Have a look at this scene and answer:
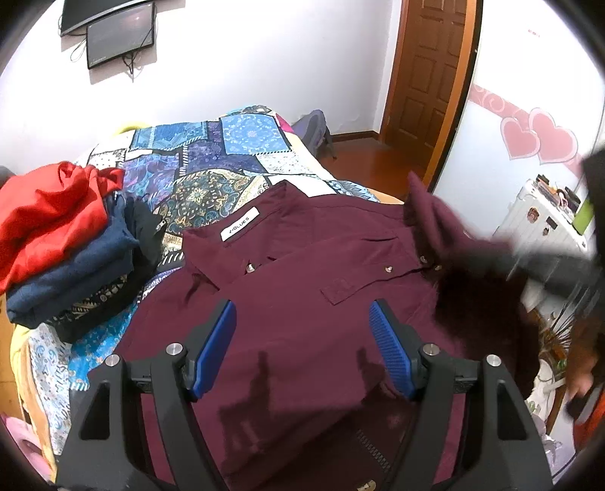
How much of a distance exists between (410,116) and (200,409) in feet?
7.06

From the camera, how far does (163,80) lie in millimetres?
866

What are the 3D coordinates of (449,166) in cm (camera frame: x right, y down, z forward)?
(78.4, -42.1, 102.9)

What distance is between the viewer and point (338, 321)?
0.631 feet

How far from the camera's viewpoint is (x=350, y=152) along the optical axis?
1.78 metres

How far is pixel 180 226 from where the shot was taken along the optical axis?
33.2 centimetres

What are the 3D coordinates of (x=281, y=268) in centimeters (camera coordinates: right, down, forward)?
(-2.4, 2.6, 25.1)

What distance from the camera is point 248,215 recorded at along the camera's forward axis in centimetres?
31.6

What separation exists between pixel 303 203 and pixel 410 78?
1923 millimetres

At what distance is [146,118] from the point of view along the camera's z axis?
3.143ft

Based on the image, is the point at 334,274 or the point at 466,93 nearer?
the point at 334,274

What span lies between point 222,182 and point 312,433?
369 mm

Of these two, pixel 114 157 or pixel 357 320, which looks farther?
pixel 114 157

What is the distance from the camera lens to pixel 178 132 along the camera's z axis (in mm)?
576

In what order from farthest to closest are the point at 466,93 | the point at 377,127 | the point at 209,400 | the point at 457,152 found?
1. the point at 377,127
2. the point at 457,152
3. the point at 466,93
4. the point at 209,400

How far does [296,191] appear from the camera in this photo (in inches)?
12.47

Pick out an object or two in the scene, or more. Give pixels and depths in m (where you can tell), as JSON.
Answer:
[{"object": "white suitcase", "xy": [545, 223]}, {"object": "patchwork bedspread", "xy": [212, 166]}, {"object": "maroon button shirt", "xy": [303, 302], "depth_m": 0.211}]

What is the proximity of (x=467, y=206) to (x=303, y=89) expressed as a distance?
1.32 meters
